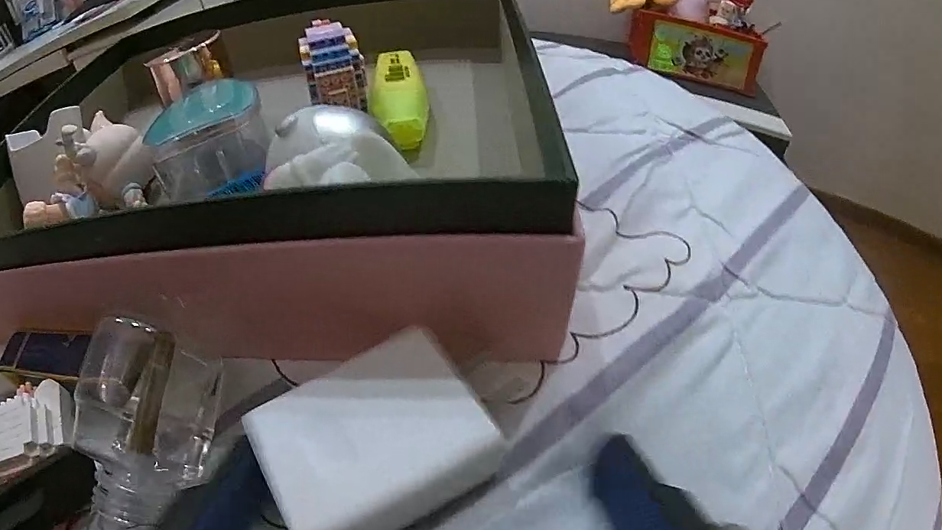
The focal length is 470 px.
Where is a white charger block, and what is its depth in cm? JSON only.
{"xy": [389, 436], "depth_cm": 9.9}
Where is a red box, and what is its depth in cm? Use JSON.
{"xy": [690, 50], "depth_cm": 84.2}
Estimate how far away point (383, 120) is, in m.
0.183
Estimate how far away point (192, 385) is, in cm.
11.7
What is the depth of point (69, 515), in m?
0.095
